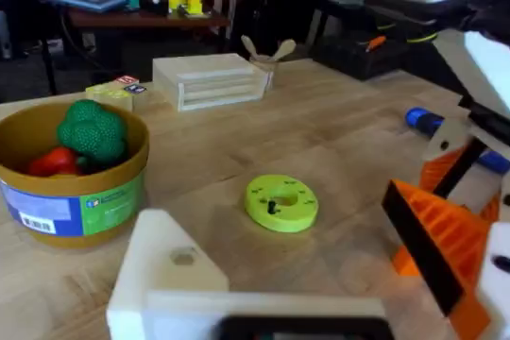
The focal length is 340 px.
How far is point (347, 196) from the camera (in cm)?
47.2
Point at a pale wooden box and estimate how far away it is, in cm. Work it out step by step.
Position in the image: (201, 81)
Edges: (154, 85), (266, 78)
Apparent span = √((266 - 154)² + (85 - 78)²) = 112 px
Physical span ≈ 21.9 cm
Depth = focal length × physical span / apparent span = 340 × 21.9 / 112 = 66.5 cm
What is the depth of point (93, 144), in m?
0.34
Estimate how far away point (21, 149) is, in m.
0.35
